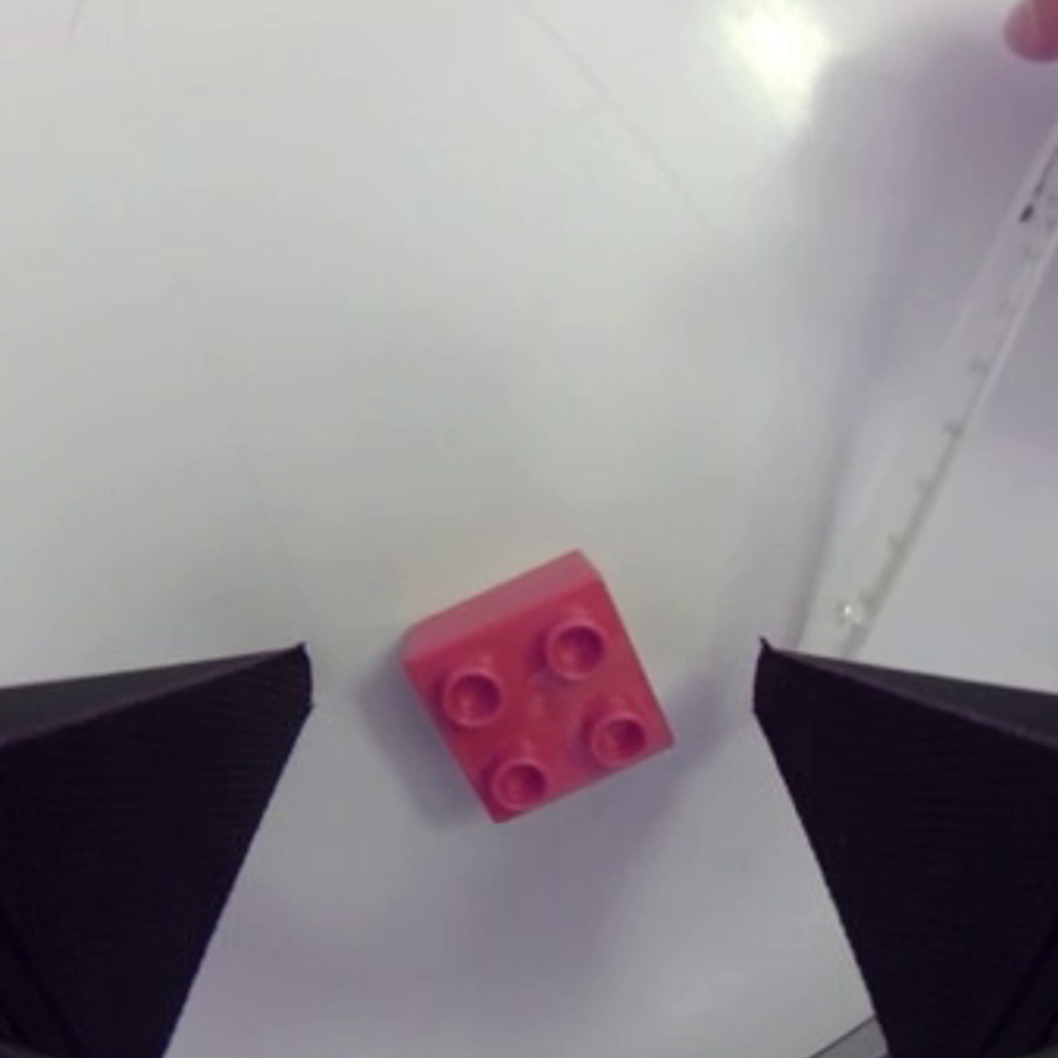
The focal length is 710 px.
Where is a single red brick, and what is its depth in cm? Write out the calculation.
Position in the image: (536, 690)
Edges: (439, 733), (629, 644)
Size in pixels = √((629 - 439)² + (733 - 644)²) = 210 px
Actual size ≈ 3.1 cm
Distance from the camera = focal length × actual size / size in pixels = 710 × 3.1 / 210 = 10.5 cm
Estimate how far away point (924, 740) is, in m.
0.062
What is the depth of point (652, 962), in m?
0.131
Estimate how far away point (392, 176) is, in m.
0.109
